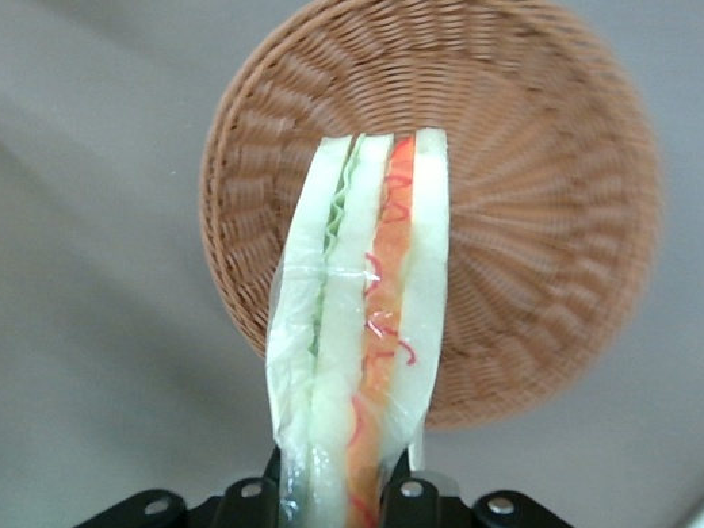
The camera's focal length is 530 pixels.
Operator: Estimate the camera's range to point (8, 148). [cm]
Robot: 44.0 cm
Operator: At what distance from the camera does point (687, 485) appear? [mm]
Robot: 394 mm
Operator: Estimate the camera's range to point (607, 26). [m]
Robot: 0.339 m
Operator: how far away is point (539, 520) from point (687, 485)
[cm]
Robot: 39.3 cm
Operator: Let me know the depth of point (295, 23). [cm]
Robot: 32.2 cm
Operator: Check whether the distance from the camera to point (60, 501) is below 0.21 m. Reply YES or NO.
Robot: NO
